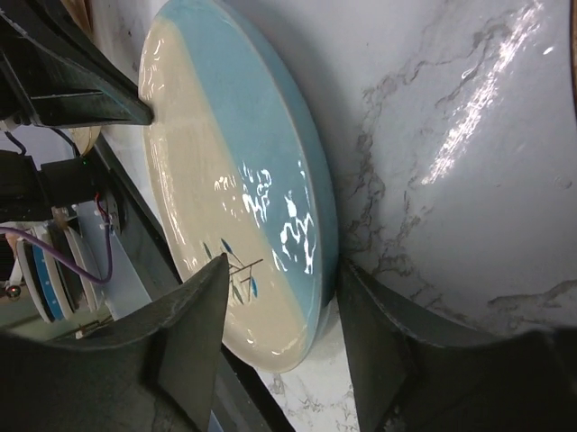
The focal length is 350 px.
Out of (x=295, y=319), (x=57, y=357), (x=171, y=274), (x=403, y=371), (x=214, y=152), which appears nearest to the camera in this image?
(x=57, y=357)

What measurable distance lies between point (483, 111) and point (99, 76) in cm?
23.8

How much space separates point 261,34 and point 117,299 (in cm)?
71.4

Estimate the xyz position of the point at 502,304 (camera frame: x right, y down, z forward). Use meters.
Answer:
(0.063, 0.026, 0.103)

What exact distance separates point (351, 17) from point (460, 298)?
0.323 feet

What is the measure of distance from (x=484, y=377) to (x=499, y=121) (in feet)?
0.233

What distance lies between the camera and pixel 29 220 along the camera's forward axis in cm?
44.4

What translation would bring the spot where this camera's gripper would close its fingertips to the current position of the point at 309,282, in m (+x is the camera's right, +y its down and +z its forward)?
(0.012, 0.009, 0.010)

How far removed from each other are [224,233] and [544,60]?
0.568 feet

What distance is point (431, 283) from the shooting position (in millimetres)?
120

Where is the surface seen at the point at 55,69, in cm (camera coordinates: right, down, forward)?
(-15.8, -10.1, 23.8)

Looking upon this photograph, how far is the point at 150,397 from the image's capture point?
0.208 ft

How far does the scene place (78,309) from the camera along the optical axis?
0.813m

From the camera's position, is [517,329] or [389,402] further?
[517,329]

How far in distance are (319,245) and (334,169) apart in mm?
31

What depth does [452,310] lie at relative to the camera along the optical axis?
117mm

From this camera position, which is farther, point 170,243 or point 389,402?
point 170,243

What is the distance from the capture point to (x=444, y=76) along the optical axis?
0.097m

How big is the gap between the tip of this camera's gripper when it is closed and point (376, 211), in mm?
46

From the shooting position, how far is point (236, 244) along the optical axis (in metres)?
0.205

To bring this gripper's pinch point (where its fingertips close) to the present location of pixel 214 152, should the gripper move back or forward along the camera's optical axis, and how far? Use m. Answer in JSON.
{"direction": "forward", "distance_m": 0.051}

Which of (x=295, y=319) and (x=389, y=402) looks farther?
(x=295, y=319)

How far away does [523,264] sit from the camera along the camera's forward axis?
95 mm

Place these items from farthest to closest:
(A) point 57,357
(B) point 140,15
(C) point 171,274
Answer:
(C) point 171,274 → (B) point 140,15 → (A) point 57,357

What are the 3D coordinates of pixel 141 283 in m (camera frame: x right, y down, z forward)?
(-0.201, 0.091, 0.484)

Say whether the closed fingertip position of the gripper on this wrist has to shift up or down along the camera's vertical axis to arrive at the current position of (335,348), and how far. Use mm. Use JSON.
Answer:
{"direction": "down", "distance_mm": 45}

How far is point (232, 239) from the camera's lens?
0.210 meters
